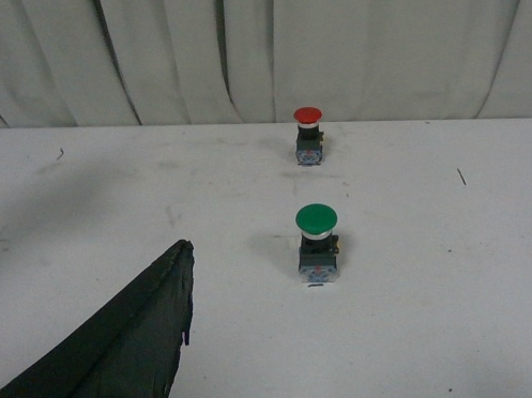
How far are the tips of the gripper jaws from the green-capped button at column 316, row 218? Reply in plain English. Straight-line range from the fingertips to the green-capped button at column 316, row 218: 294 millimetres.
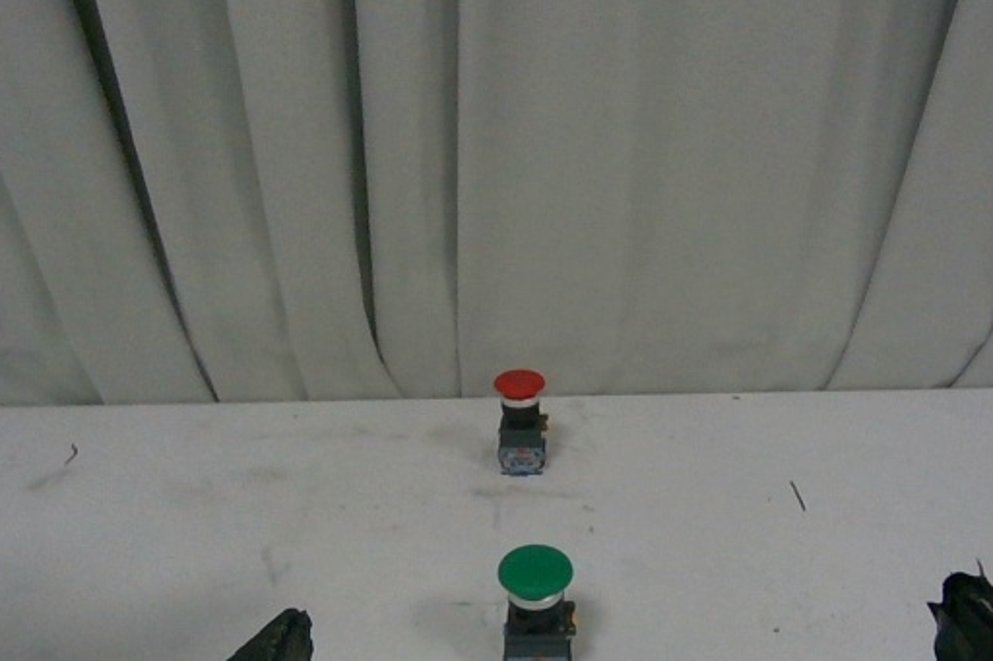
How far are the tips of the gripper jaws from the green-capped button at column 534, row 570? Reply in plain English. Straight-line range from the fingertips to the green-capped button at column 534, row 570: 295 millimetres.
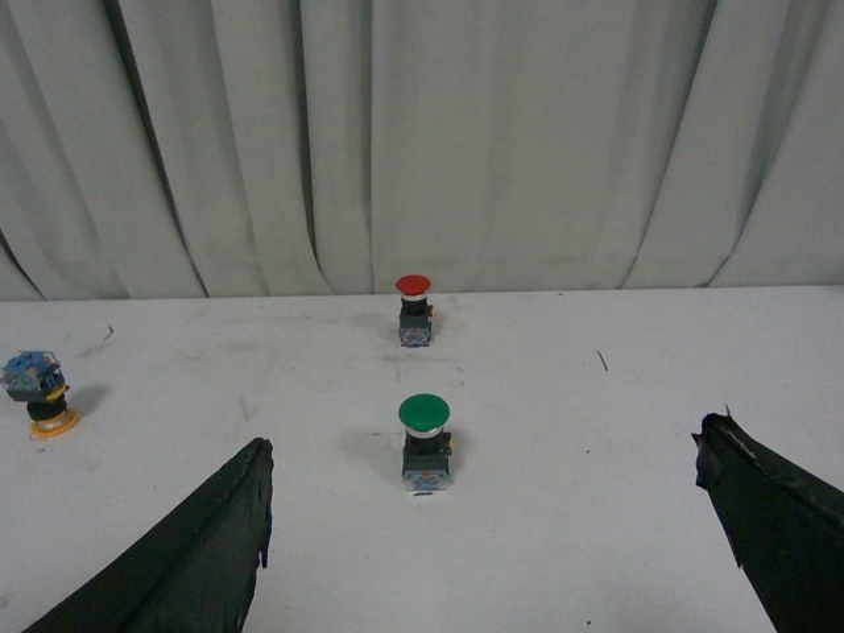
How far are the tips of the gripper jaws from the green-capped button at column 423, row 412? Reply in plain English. Straight-line range from the fingertips to the green-capped button at column 423, row 412: 295 millimetres.
